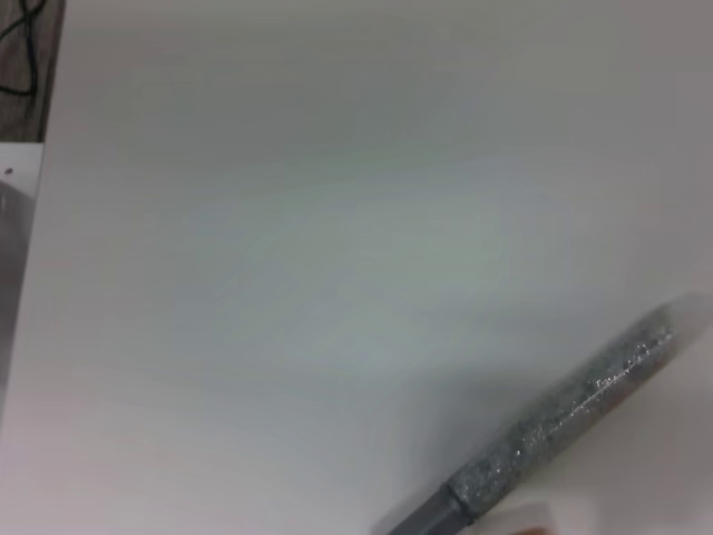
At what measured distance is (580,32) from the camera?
0.773 feet

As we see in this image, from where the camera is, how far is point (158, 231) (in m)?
0.234

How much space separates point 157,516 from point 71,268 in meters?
0.088

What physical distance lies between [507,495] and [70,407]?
0.142 meters

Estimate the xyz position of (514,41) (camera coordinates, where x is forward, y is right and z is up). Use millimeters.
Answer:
(237, 52, 79)

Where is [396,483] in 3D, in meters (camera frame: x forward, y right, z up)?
(0.210, 0.010, -0.066)

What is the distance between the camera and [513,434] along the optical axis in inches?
8.00

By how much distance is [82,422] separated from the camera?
222 millimetres

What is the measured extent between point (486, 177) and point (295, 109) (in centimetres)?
7.1

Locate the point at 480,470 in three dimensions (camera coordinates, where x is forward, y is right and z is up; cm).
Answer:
(20.1, 3.5, -6.0)

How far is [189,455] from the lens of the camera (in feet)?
0.711

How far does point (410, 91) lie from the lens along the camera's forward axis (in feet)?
0.776

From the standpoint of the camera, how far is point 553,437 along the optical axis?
201 mm

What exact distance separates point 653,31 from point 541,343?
0.377ft

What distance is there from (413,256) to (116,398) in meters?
0.108

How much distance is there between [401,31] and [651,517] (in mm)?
178

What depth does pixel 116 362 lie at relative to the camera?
22.5 centimetres

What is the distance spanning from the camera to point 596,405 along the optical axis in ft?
0.663
